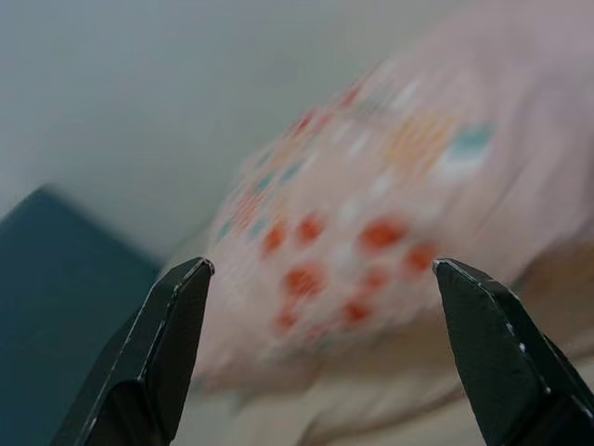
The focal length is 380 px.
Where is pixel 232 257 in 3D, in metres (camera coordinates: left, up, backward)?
(0.074, -0.039, -0.416)

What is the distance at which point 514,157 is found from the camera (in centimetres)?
25.4

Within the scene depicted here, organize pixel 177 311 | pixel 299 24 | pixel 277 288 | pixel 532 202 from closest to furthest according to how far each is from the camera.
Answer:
pixel 177 311, pixel 532 202, pixel 277 288, pixel 299 24

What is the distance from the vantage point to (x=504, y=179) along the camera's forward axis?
0.256m

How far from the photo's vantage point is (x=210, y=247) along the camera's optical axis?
476 millimetres

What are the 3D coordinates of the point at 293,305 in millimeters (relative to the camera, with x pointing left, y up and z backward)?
(6, -78, -356)

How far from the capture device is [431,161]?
11.47 inches

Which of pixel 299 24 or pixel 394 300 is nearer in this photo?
pixel 394 300

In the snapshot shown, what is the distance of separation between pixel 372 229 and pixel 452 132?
0.317 ft

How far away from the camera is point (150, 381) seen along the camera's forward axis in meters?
0.068

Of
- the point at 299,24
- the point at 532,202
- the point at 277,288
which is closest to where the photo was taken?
the point at 532,202

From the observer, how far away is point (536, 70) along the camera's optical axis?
269 millimetres

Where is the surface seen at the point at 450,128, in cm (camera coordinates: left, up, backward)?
(-11.6, 7.2, -29.2)

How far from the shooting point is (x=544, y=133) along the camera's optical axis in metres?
0.248

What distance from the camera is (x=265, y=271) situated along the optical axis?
14.67 inches

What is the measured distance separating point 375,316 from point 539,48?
9.76 inches

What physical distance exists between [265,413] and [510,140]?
430 millimetres

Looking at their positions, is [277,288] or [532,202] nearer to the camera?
[532,202]

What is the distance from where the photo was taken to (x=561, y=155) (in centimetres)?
24.0

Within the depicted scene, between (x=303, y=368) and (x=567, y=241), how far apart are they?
1.016ft

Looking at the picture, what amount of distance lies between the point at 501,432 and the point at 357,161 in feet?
0.948

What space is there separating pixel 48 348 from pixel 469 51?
3.046ft
